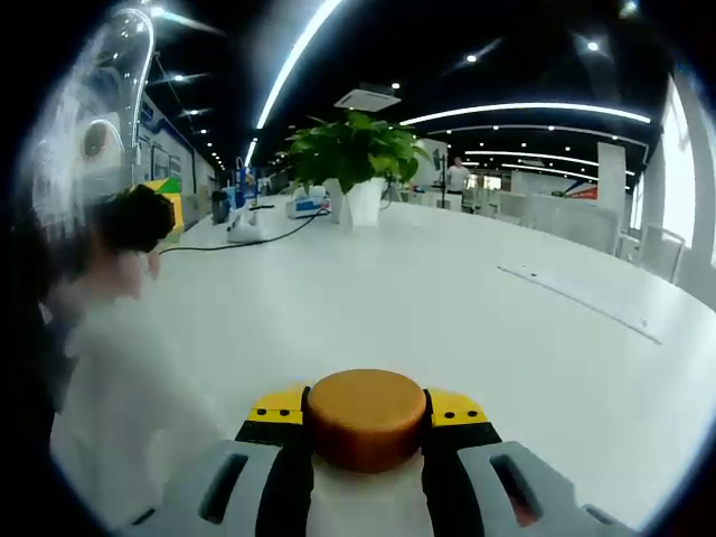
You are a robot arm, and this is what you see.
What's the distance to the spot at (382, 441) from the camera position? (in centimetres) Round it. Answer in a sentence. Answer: The spot at (382, 441) sits 7cm from the camera.
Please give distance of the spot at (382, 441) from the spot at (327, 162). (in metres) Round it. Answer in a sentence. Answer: A string stretched from the spot at (382, 441) to the spot at (327, 162) would measure 0.57m.
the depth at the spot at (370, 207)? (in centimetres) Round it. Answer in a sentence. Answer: The estimated depth of the spot at (370, 207) from the camera is 62cm.
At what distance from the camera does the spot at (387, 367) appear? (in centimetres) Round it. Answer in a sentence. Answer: The spot at (387, 367) sits 15cm from the camera.
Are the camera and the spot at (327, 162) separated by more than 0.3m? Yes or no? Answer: yes
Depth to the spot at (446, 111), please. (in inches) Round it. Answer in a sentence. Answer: Along the camera's viewing axis, the spot at (446, 111) is 135in out.
